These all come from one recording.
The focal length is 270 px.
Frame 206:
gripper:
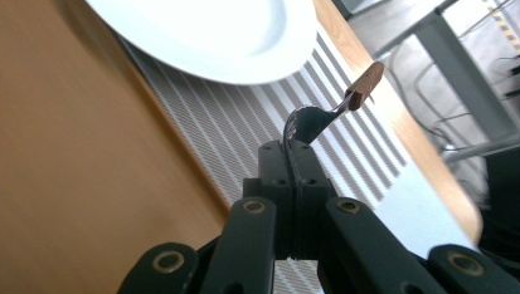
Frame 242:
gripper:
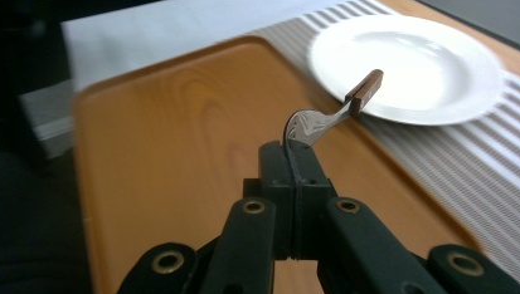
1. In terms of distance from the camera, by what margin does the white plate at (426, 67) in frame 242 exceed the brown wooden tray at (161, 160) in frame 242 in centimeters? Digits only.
7
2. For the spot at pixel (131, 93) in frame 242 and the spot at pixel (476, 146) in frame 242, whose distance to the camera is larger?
spot at pixel (131, 93) in frame 242
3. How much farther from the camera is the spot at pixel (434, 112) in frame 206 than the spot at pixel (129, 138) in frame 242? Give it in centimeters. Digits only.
182
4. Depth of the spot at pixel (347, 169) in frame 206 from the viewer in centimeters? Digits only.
26
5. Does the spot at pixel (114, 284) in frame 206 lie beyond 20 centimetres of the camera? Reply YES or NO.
NO
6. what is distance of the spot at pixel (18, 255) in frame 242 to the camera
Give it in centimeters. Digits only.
20
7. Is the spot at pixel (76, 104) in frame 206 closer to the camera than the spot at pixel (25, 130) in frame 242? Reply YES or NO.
YES
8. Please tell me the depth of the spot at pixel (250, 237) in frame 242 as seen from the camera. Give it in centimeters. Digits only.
6
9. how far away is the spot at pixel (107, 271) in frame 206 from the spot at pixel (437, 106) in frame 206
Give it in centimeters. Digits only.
253
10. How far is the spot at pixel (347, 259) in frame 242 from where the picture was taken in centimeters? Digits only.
6
